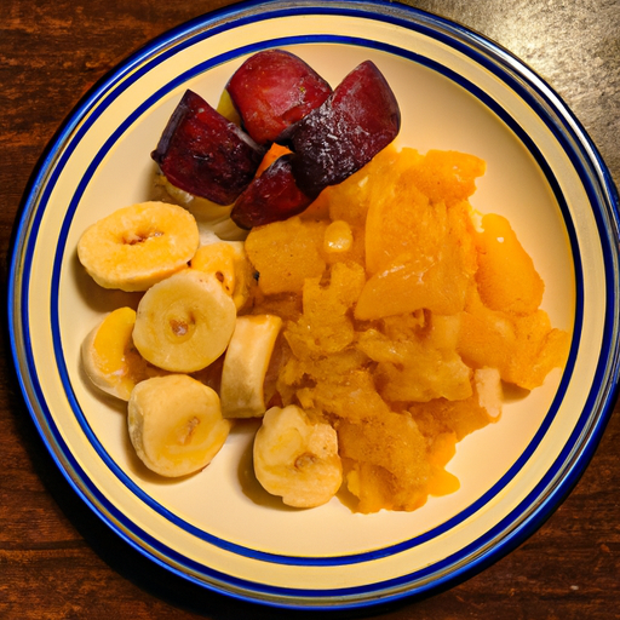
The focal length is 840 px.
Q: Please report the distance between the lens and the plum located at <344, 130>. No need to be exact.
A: 28 cm
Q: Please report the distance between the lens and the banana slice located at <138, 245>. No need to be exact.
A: 29 cm
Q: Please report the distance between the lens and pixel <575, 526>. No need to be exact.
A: 32 cm
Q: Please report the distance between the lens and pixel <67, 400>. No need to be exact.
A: 29 cm
